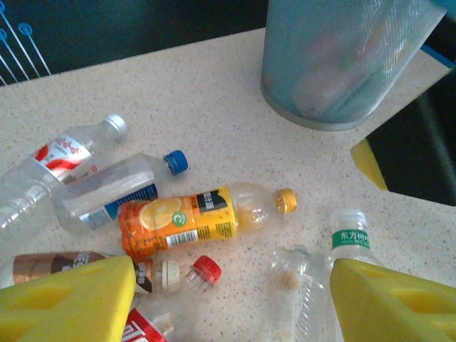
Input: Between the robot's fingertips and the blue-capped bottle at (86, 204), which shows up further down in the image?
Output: The robot's fingertips
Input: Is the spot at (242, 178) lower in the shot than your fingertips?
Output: No
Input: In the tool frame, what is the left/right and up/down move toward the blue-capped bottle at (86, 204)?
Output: Left by 16.4 cm, down by 10.2 cm
